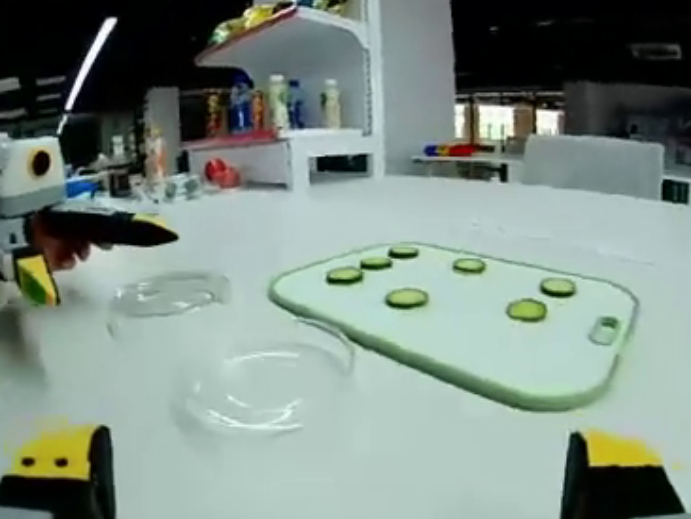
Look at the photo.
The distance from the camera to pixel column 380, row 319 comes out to 10.9 in.
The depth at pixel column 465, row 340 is 9.5 in.
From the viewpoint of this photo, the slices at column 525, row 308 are 10.7 in away.
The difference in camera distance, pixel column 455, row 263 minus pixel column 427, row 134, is -109.9 in.
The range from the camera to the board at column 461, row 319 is 10.6 in.
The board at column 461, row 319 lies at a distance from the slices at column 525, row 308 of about 2.1 in.
